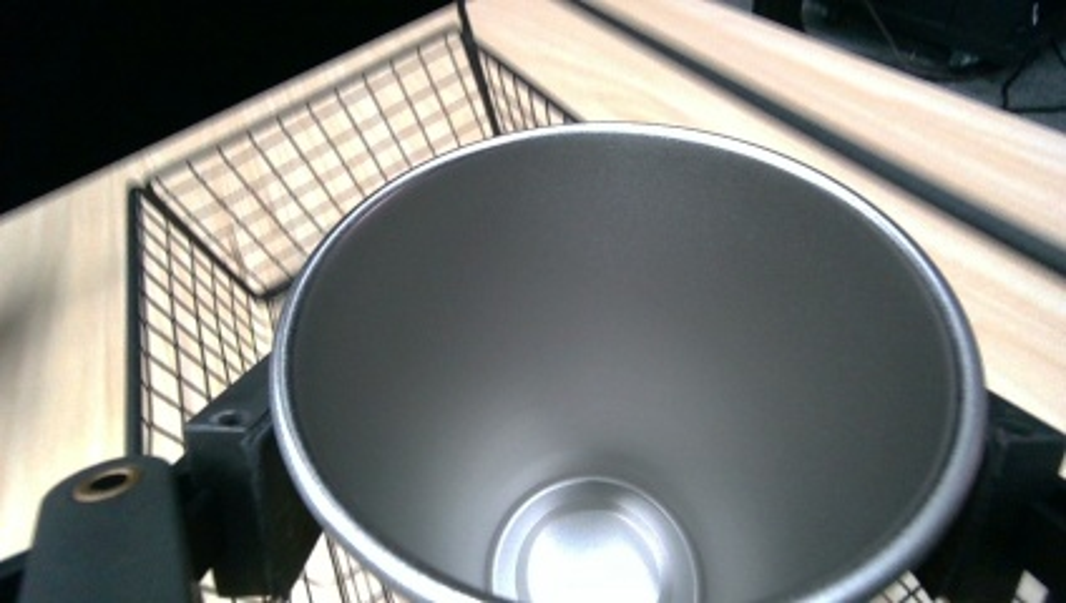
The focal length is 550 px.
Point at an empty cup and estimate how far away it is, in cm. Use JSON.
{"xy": [629, 378], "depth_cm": 12.1}
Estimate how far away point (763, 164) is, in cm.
8.7
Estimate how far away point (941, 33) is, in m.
1.171
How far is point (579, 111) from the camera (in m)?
0.310
